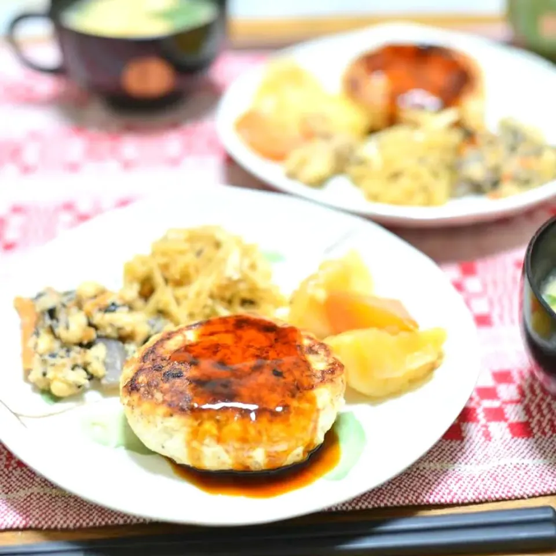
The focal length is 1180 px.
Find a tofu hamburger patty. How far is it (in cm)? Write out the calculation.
Pixel: (233, 393)
Edges: (120, 395), (343, 393)
Size in pixels = √((343 − 120)² + (395 − 393)²) = 223 px
Physical size ≈ 9.8 cm
Distance = focal length × physical size / size in pixels = 1180 × 9.8 / 223 = 51.9 cm
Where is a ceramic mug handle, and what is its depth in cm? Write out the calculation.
Pixel: (18, 49)
Edges: (16, 17), (43, 72)
Size in pixels = √((43 − 16)² + (72 − 17)²) = 61 px
Physical size ≈ 4.4 cm
Distance = focal length × physical size / size in pixels = 1180 × 4.4 / 61 = 85.1 cm
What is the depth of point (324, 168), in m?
0.731
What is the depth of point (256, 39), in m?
0.990
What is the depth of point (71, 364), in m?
0.568
